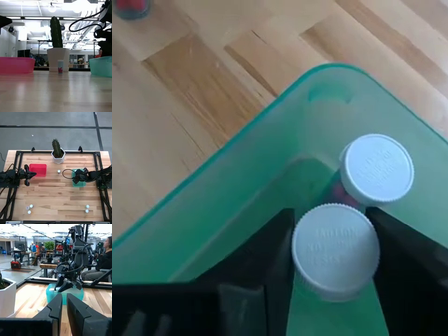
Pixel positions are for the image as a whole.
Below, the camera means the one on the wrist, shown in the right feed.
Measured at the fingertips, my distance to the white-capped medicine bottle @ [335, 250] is 2.3 cm.
